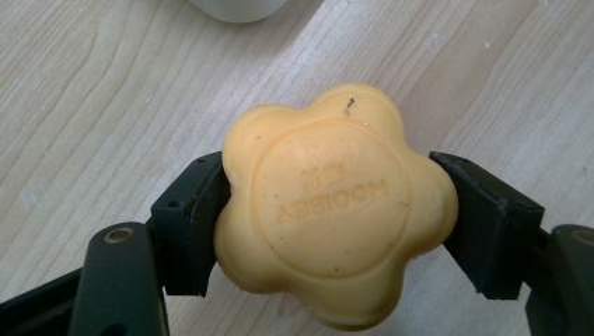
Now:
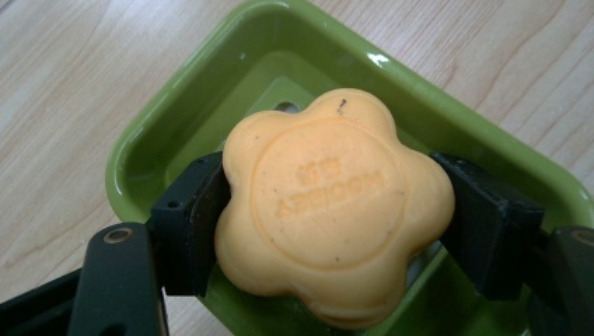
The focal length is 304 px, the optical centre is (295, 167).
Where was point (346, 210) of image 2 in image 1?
moved
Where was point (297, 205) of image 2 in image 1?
moved
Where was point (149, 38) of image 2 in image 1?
out of view
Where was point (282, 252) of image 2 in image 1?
moved
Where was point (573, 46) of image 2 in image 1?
out of view
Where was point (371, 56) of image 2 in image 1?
moved
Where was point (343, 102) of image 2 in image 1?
moved
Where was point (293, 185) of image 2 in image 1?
moved
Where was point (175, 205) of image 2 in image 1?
on the gripper
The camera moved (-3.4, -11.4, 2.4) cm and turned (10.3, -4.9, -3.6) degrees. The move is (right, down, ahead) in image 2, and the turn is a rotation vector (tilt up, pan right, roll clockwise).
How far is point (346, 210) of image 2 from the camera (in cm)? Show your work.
In image 1: it moved, so can't triangulate
Estimated depth ≈ 5.7 cm
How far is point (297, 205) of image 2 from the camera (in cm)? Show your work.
In image 1: it moved, so can't triangulate
Estimated depth ≈ 5.8 cm
